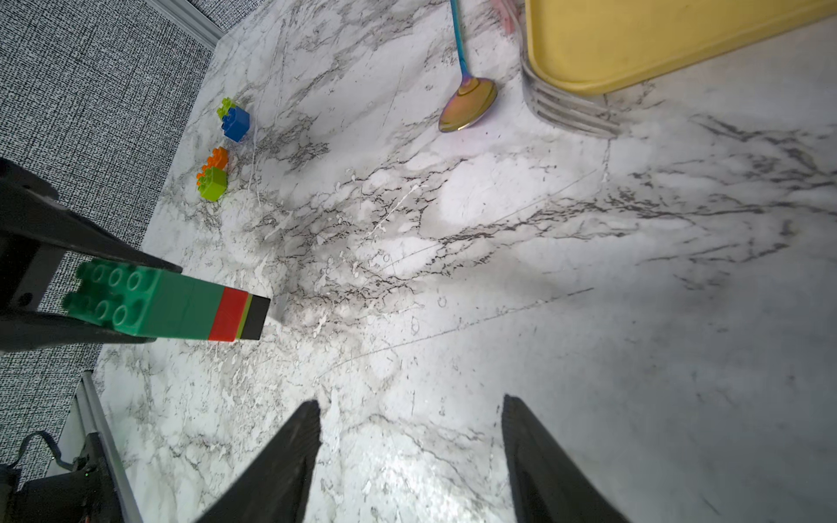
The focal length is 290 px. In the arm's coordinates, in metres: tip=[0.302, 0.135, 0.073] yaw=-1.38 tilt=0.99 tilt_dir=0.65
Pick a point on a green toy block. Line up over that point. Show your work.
Green toy block: pixel (146, 302)
Going straight down, the gripper lands at: (483, 406)
Gap right in the image: about -0.144 m
Gap up in the image: about 0.046 m
Image right, in the arm's axes = (cos(yaw), sin(yaw)) = (cos(-1.38), sin(-1.38)) = (0.190, -0.982)
Image up, in the arm's axes = (-sin(yaw), cos(yaw)) = (0.982, 0.190)
Move = gap right * image right + gap up * image up = -0.144 * (0.190, -0.982) + 0.046 * (0.982, 0.190) = (0.018, 0.150) m
New position = tip + move = (0.302, 0.135) + (0.018, 0.150) = (0.320, 0.285) m
Length of the move = sqrt(0.018^2 + 0.150^2) = 0.151 m
Lined up already (within 0.02 m)? 0.151 >= 0.02, so no
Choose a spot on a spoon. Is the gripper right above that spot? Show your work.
Spoon: pixel (475, 95)
Going straight down, the gripper lands at: (483, 406)
Gap right in the image: about 0.017 m, ignoring height (the point only appears left of the landing spot because of the viewpoint)
Gap up in the image: about 0.164 m
Image right, in the arm's axes = (cos(yaw), sin(yaw)) = (cos(-1.38), sin(-1.38)) = (0.190, -0.982)
Image up, in the arm's axes = (-sin(yaw), cos(yaw)) = (0.982, 0.190)
Move = gap right * image right + gap up * image up = 0.017 * (0.190, -0.982) + 0.164 * (0.982, 0.190) = (0.164, 0.014) m
New position = tip + move = (0.302, 0.135) + (0.164, 0.014) = (0.466, 0.149) m
Length of the move = sqrt(0.164^2 + 0.014^2) = 0.165 m
Lined up (within 0.02 m)? 0.165 >= 0.02, so no
